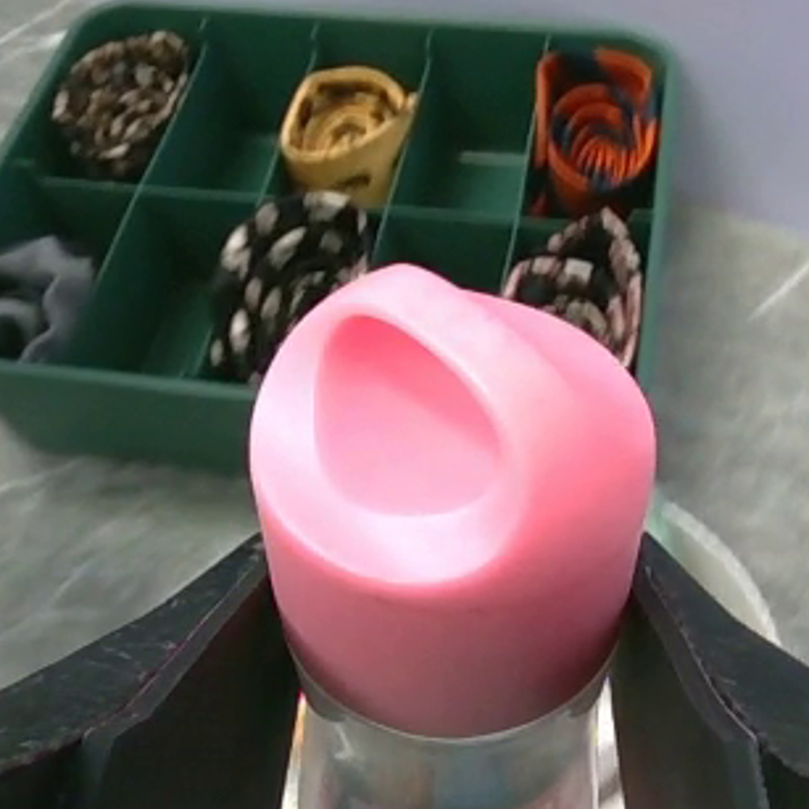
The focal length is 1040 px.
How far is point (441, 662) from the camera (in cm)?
10.8
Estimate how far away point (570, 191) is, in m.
0.486
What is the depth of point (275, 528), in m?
0.106
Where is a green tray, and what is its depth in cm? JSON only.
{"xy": [130, 396], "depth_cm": 41.3}
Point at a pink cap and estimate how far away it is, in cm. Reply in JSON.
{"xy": [451, 444], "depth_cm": 10.3}
